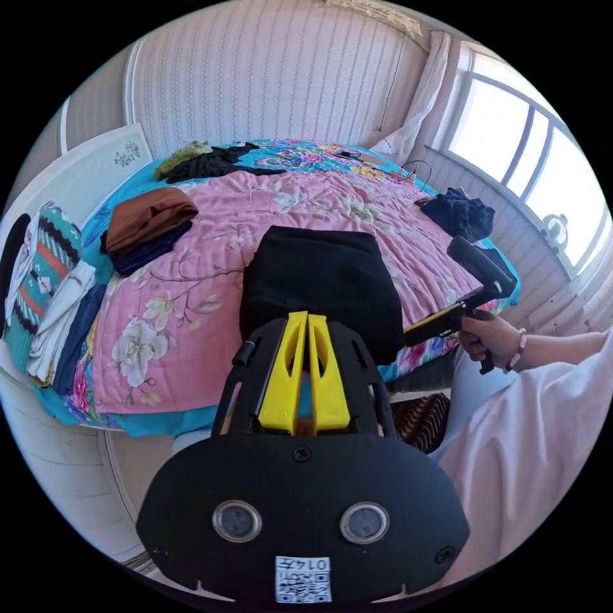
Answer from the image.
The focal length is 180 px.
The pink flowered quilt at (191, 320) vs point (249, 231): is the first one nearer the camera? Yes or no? yes
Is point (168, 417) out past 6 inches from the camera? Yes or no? yes
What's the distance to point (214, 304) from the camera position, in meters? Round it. 0.30 meters
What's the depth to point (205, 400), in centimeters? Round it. 24 centimeters
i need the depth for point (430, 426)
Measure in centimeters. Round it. 29 centimeters
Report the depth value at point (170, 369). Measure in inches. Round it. 9 inches
